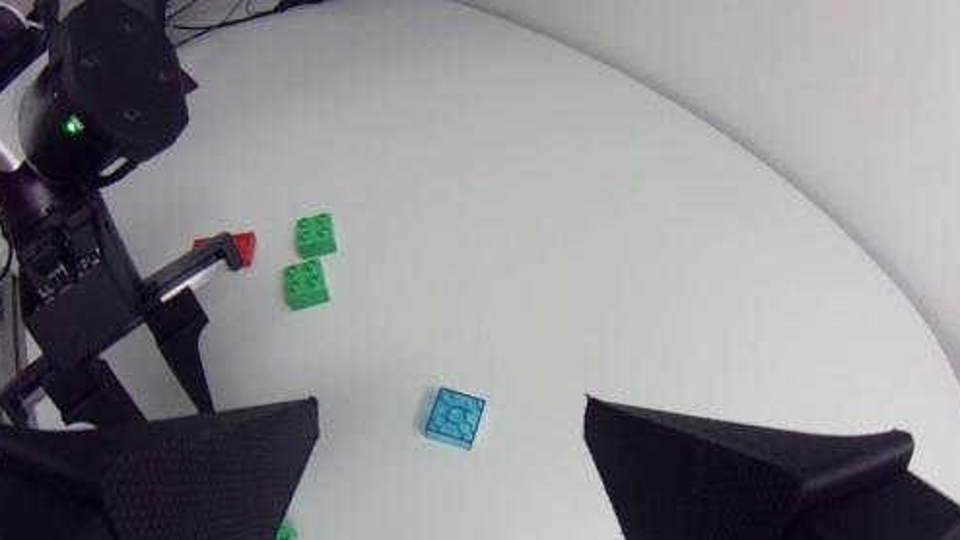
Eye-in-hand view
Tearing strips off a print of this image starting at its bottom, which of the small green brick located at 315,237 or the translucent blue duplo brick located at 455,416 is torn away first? the translucent blue duplo brick
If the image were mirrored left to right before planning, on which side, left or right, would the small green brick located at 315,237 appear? right
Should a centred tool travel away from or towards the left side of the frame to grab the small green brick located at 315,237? towards
